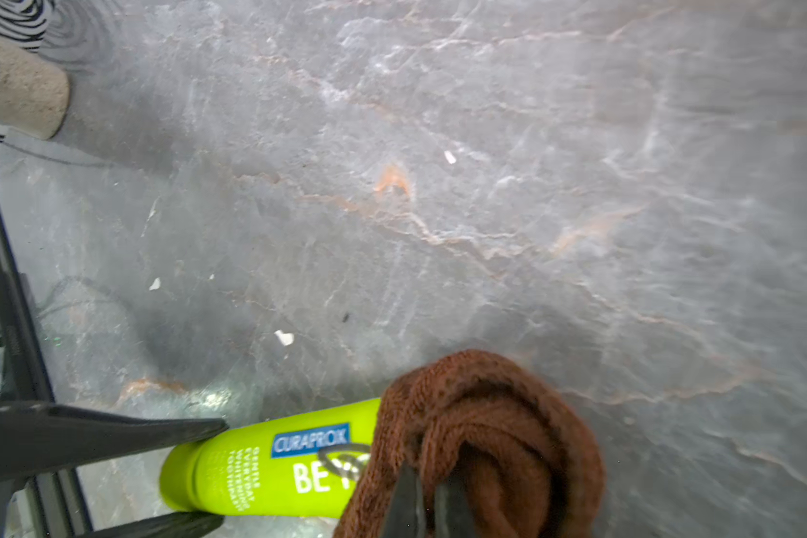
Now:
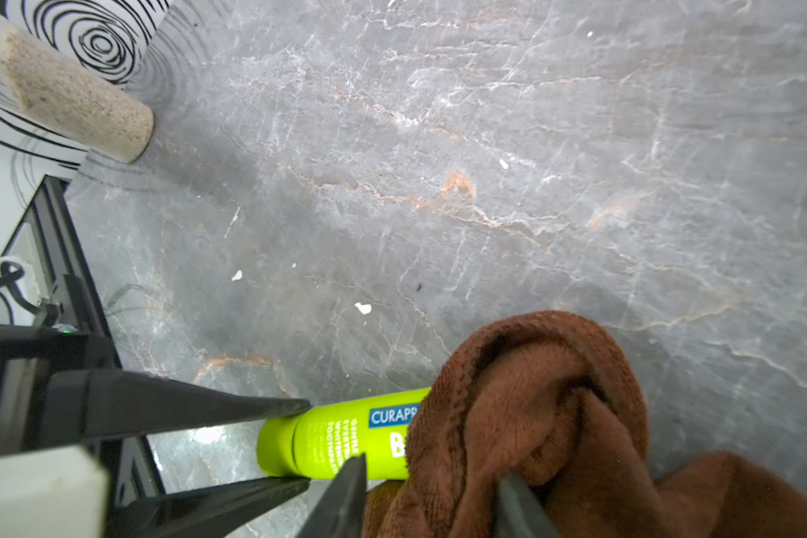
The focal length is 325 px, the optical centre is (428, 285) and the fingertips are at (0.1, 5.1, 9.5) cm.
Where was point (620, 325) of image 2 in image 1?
[587, 394]
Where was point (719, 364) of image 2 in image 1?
[719, 465]
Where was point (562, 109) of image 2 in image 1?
[528, 80]
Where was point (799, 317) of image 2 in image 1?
out of view
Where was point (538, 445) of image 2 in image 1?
out of view
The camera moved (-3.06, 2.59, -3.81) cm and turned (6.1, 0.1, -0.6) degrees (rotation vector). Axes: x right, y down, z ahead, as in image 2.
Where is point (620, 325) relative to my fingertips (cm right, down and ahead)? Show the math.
In image 1: (587, 394)
Lens distortion: small
With the camera's turn undone = (587, 394) rotated by (-6.1, -0.1, 0.6) degrees = (592, 436)
Parallax in y = 436 − 325 = 111 px
Pixels from centre = 436 − 285 = 151 px
Depth = (focal length × move down − pixels from centre × move ahead) ÷ parallax = (325 × 2.59 − 151 × (-3.81)) ÷ 111 = (841.75 − (-575.31)) ÷ 111 = 1417.06 ÷ 111 = 12.8 cm
Right of the camera = (x − centre x) × depth ÷ focal length = (620 − 428) × 12.8 ÷ 325 = 7.6 cm
Down from the camera = (y − centre y) × depth ÷ focal length = (325 − 285) × 12.8 ÷ 325 = 1.6 cm
From the fingertips = (right, down, depth) − fingertips = (7.6, 1.6, 12.8) − (0.1, 5.1, 9.5) = (7.5, -3.5, 3.3) cm
Between the fingers? no
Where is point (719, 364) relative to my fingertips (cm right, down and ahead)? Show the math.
In image 1: (719, 465)
Lens distortion: small
With the camera's turn undone = (719, 465) rotated by (-6.1, -0.1, 0.6) degrees = (736, 516)
Parallax in y = 516 − 364 = 152 px
Pixels from centre = 516 − 285 = 231 px
Depth = (focal length × move down − pixels from centre × move ahead) ÷ parallax = (325 × 2.59 − 231 × (-3.81)) ÷ 152 = (841.75 − (-880.11)) ÷ 152 = 1721.86 ÷ 152 = 11.3 cm
Right of the camera ≈ 10.2 cm
Down from the camera ≈ 2.6 cm
From the fingertips = (right, down, depth) − fingertips = (10.2, 2.6, 11.3) − (0.1, 5.1, 9.5) = (10.1, -2.5, 1.8) cm
Between the fingers? no
